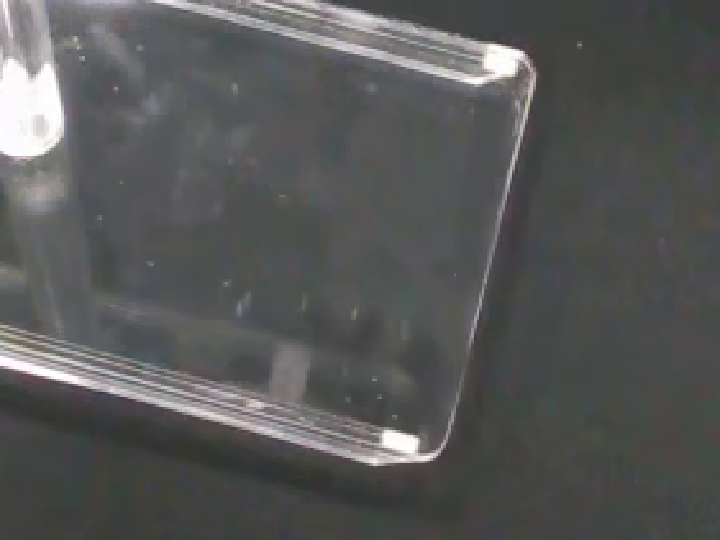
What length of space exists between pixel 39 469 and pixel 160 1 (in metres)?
0.11

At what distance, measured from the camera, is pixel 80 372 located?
1.015 ft

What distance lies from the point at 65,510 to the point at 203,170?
0.08m

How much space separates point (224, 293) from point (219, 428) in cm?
2.9

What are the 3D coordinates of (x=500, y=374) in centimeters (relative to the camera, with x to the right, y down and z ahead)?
(2.9, 2.1, 31.8)

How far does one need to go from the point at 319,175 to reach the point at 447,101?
34 mm

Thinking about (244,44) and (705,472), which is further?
(244,44)

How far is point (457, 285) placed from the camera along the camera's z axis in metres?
0.32

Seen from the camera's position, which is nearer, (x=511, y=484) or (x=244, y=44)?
(x=511, y=484)

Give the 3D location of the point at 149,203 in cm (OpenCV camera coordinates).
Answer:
(-4.4, -1.4, 32.6)

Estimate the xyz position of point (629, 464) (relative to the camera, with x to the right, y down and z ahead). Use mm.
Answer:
(53, 39, 312)

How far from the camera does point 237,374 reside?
0.31 metres

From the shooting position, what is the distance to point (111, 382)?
0.31 m

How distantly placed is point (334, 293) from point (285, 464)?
0.04 m

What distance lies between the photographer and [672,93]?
13.81 inches

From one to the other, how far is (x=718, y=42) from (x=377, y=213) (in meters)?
0.09

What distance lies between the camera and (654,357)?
1.059ft

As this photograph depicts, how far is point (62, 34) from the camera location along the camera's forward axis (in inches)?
13.49

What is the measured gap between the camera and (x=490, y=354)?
0.32 metres

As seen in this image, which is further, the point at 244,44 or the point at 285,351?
the point at 244,44

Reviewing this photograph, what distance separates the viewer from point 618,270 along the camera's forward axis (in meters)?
0.33
